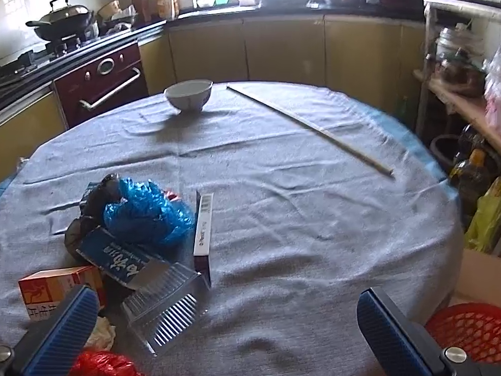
Operator: How far is the crumpled blue bag from where the picture was taken? No need to be exact. Reply in plain English.
Robot: Depth: 0.31m.
Operator: How far is the round table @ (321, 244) from where the picture was taken? No need to be exact. Reply in plain English.
Robot: Depth: 0.35m.
Operator: How far is the narrow white-edged box from where the picture was taken? No need to be exact. Reply in plain English.
Robot: Depth: 0.33m.
Operator: How far is the blue packet from where the picture was taken? No need to be exact. Reply in plain English.
Robot: Depth: 0.30m.
Operator: How far is the long thin stick from where the picture was taken? No need to be exact. Reply in plain English.
Robot: Depth: 0.60m.
Operator: How far is the white bowl from where the picture was taken? No need to be exact. Reply in plain English.
Robot: Depth: 0.68m.
Operator: How wide should I open the fingers to get around the white bowl? No need to be exact. Reply in plain English.
Robot: That'd be about 0.10m.
Operator: Guess how far the orange-and-white carton is from the lens. No need to be exact. Reply in plain English.
Robot: Maybe 0.27m.
